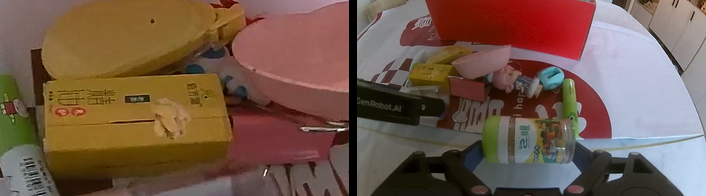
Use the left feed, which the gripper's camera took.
**Question:** How much is the width of the yellow carton at pixel (135, 120)? (in centimetres)
**Answer:** Around 3.9 centimeters.

**Question:** wondering how long the yellow carton at pixel (135, 120) is
(in centimetres)
**Answer:** Around 7.0 centimeters.

